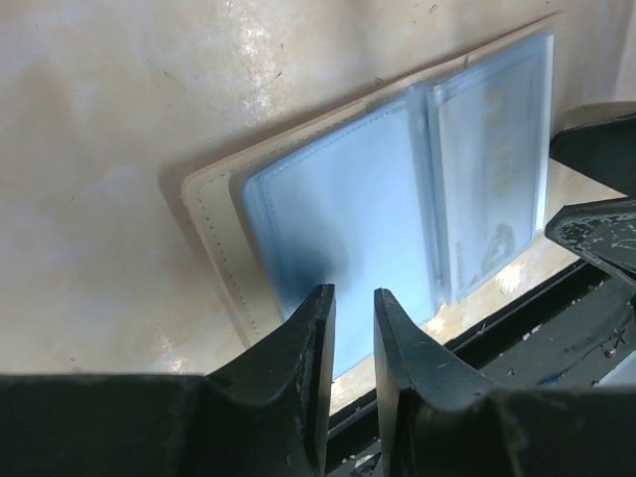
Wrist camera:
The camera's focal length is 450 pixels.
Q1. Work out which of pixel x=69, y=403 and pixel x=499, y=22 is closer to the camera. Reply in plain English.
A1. Pixel x=69, y=403, I think.

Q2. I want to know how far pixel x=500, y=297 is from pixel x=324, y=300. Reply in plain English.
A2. Best guess: 5.5 in.

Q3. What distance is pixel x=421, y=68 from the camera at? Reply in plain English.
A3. About 5.7 in.

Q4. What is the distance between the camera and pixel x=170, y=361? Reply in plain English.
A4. Around 5.6 in.

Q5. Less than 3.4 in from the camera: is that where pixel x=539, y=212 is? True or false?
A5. false

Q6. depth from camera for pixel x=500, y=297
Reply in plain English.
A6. 9.0 in.

